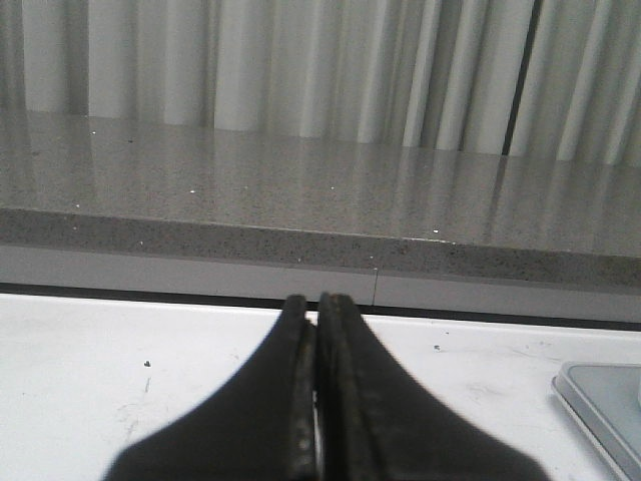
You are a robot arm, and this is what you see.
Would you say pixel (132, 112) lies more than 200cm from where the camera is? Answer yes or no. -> no
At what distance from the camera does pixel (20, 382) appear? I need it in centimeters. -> around 39.7cm
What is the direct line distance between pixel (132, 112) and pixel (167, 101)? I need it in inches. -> around 3.6in
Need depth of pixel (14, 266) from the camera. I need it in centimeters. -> around 52.7cm
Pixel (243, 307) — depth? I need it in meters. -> around 0.549m
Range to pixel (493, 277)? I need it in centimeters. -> around 55.2cm
